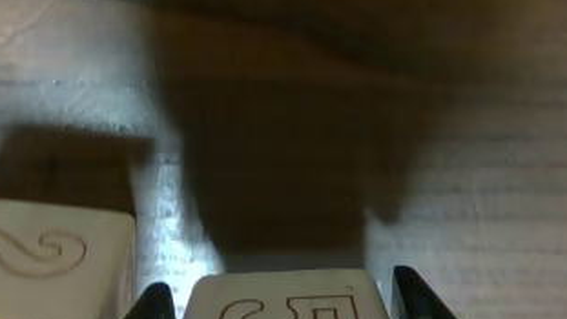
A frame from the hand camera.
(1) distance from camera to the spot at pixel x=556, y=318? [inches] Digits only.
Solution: 4.7
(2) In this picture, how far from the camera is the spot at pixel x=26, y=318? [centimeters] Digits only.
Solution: 8.2
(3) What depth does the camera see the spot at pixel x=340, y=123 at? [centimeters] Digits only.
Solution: 9.9
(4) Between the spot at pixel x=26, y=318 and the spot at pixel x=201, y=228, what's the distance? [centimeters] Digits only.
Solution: 3.5
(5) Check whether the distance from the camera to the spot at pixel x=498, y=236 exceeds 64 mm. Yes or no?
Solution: yes
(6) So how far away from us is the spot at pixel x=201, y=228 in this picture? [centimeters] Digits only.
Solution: 10.8
